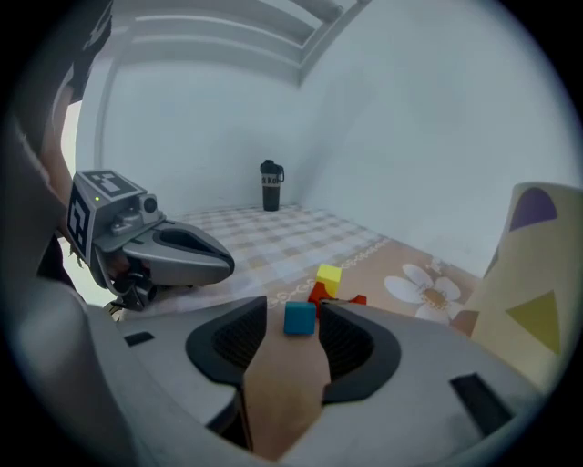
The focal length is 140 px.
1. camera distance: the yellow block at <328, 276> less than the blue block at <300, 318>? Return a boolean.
false
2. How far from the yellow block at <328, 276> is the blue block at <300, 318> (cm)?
6.9 cm
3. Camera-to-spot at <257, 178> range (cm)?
66.0 cm
